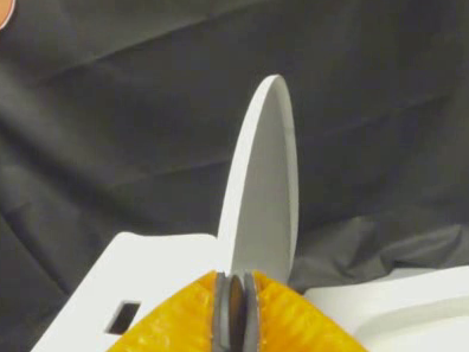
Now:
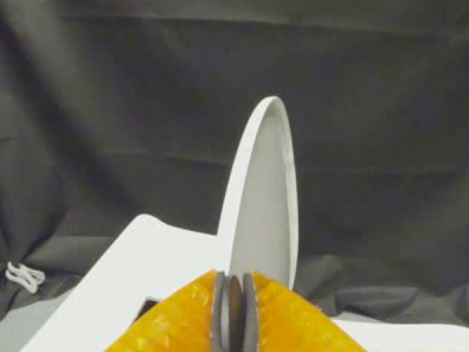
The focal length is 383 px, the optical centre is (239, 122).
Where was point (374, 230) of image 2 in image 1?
[391, 180]
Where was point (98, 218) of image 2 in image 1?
hidden
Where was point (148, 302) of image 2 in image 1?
[127, 305]
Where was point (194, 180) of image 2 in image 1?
[198, 186]
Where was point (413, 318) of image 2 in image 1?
[465, 258]
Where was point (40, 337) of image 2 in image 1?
[44, 341]
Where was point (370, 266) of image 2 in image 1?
[405, 215]
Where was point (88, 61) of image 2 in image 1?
[63, 113]
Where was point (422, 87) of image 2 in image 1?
[363, 29]
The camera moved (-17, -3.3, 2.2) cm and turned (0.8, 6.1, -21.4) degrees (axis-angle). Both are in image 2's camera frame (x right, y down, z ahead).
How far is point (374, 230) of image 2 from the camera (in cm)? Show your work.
Same point in image 1: (391, 180)
Lens distortion: too large to triangulate
Depth ≈ 101.0 cm
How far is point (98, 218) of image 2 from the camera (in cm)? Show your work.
Same point in image 1: hidden, so can't triangulate
Depth ≈ 114.4 cm
